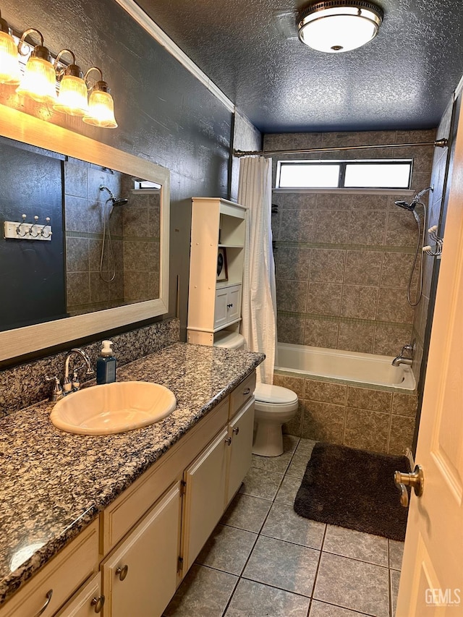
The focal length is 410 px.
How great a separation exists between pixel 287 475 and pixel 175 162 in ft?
6.76

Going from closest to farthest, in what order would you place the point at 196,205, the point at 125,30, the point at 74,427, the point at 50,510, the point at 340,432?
the point at 50,510 < the point at 74,427 < the point at 125,30 < the point at 196,205 < the point at 340,432

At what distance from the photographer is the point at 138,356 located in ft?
6.92

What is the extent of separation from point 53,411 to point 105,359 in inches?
13.8

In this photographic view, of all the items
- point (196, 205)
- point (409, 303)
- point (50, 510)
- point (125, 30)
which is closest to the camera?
point (50, 510)

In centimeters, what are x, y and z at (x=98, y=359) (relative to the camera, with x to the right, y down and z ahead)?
(-55, 21, 168)

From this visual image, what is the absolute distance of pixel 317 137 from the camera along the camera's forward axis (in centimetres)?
378

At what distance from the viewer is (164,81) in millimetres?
2168

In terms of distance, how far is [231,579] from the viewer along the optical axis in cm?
181

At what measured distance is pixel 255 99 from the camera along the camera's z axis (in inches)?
117

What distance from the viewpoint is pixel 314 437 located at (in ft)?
10.3

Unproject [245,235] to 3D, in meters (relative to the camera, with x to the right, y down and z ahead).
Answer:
(0.11, -0.56, 3.11)

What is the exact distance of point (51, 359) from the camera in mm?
1548

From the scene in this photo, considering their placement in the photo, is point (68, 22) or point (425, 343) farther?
point (425, 343)

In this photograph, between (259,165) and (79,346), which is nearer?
(79,346)

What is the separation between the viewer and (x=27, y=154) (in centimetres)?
138

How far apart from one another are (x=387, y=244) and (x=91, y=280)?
9.33 ft

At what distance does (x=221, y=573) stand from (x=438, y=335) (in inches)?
60.5

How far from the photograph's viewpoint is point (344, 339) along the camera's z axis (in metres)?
3.92

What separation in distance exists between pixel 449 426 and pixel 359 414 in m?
2.32

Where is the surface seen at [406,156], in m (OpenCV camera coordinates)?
(1.55, -1.34, 3.60)

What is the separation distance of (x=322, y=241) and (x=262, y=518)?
100 inches
